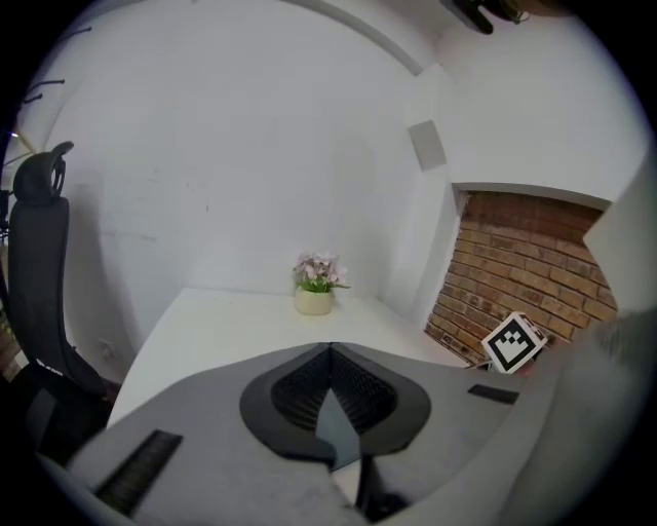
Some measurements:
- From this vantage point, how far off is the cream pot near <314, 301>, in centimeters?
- 47.1 cm
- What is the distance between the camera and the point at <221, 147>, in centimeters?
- 34.9 cm
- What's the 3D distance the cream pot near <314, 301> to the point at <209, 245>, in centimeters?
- 37.9 cm
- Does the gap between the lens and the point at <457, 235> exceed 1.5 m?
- no
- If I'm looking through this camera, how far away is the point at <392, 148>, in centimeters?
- 59.0 cm
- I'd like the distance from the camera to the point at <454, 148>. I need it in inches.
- 21.4 in
